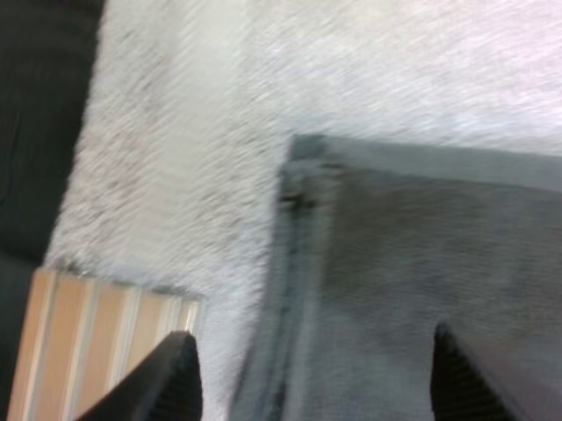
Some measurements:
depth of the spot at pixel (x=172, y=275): 26.0 centimetres
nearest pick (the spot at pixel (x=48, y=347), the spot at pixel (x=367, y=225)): the spot at pixel (x=367, y=225)
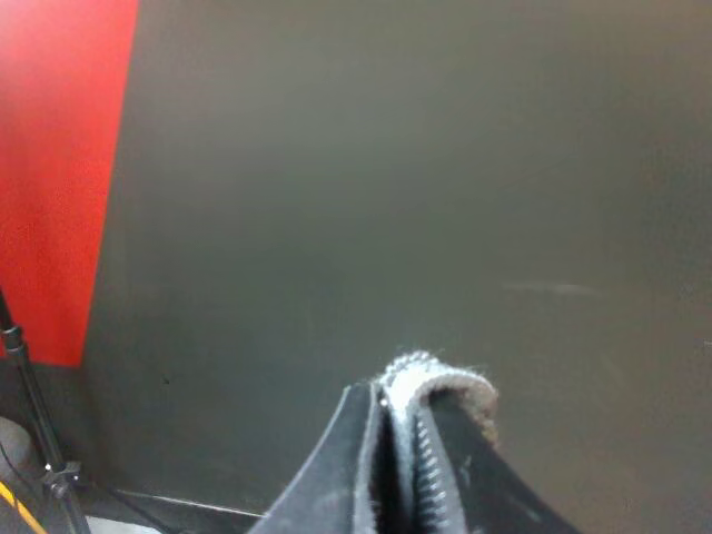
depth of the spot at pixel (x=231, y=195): 82.1 centimetres
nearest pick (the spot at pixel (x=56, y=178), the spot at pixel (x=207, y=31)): the spot at pixel (x=207, y=31)
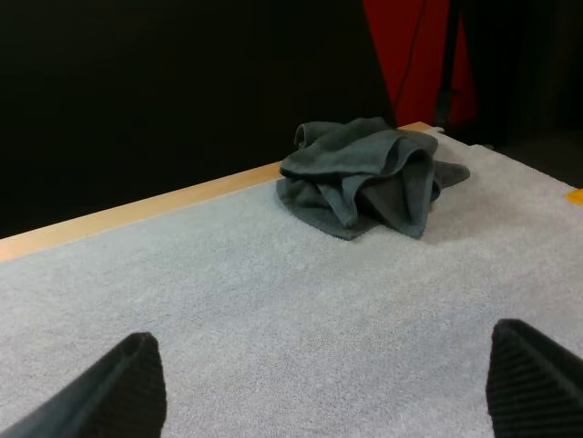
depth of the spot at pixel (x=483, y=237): 66.5 centimetres
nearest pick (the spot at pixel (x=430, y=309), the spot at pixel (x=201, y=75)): the spot at pixel (x=430, y=309)
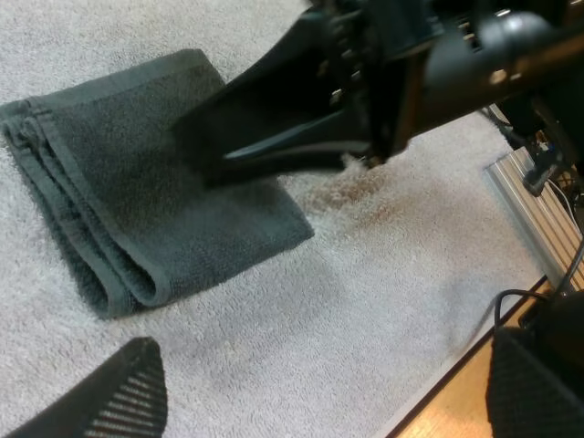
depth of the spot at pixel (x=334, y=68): 21.4 centimetres
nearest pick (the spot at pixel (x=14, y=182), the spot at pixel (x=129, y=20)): the spot at pixel (x=14, y=182)
